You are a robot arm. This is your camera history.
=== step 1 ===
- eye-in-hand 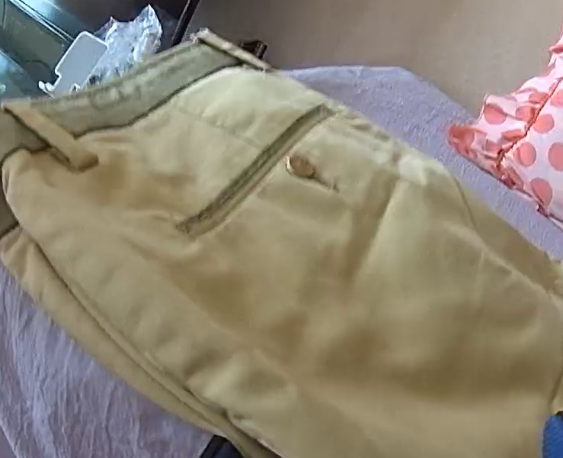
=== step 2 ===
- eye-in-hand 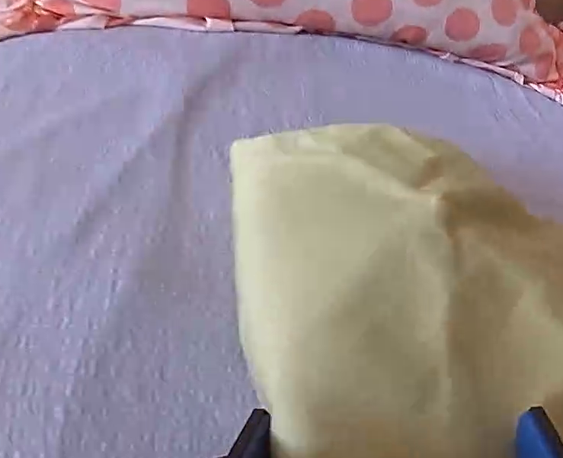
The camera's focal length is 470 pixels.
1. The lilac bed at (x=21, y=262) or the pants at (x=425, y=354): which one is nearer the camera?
the pants
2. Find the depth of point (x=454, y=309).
13.1 centimeters
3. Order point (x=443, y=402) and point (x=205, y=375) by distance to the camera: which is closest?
point (x=443, y=402)
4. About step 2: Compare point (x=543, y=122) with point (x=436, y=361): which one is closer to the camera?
point (x=436, y=361)
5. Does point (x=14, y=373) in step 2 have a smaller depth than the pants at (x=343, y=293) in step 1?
yes
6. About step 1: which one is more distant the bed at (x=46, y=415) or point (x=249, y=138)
point (x=249, y=138)
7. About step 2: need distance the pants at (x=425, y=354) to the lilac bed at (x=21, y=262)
13.8 centimeters
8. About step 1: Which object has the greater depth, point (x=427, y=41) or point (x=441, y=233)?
point (x=427, y=41)
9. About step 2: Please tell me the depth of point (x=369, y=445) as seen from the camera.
10.7 centimeters
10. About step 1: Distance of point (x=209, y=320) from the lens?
12.9 centimeters
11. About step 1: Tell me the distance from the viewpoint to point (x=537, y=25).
54.3 centimeters
